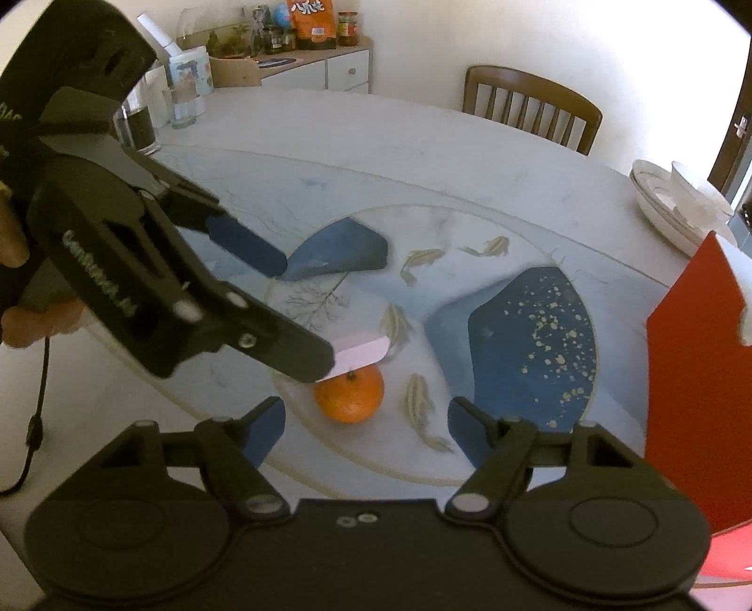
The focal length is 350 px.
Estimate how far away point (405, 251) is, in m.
0.28
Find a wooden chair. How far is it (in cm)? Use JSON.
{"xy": [537, 85], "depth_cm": 80.5}
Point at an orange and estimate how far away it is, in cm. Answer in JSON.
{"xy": [350, 395], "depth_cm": 17.1}
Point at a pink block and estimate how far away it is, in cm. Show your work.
Position in the image: (362, 350)
Opposite edges: (346, 337), (356, 369)
Span in pixels = sqrt((356 - 346)^2 + (369 - 337)^2) = 34 px
Actual span: about 1.8 cm
Distance = focal length * actual span / span in pixels = 350 * 1.8 / 34 = 18.5 cm
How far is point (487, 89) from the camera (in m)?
0.91
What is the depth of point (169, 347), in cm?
8.0
